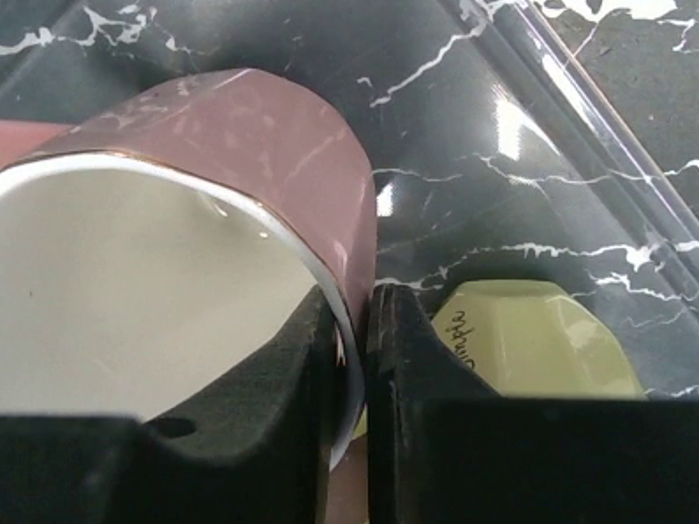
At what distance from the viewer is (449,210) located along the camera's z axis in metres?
0.233

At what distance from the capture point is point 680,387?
258mm

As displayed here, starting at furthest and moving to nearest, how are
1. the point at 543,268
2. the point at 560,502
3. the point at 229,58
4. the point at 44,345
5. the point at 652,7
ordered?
1. the point at 543,268
2. the point at 229,58
3. the point at 652,7
4. the point at 44,345
5. the point at 560,502

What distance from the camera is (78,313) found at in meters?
0.164

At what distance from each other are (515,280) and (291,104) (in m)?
0.115

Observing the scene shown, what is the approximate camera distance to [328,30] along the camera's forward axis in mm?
209

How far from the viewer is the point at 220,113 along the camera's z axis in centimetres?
14.1

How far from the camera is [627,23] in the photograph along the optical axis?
19.9 centimetres

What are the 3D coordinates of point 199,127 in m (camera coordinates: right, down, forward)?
(-0.028, -0.025, 0.131)

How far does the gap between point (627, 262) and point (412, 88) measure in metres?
0.097

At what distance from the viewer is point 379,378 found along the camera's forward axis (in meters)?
0.096

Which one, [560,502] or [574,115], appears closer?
[560,502]

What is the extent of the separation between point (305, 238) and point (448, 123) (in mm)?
115

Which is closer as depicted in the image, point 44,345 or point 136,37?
point 44,345

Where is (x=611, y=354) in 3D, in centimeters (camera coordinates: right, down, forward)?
(7.8, 2.7, 20.3)

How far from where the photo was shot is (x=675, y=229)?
22.7 cm

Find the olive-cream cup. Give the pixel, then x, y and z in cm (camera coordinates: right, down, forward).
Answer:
(537, 336), at (5.4, 2.1, 19.6)
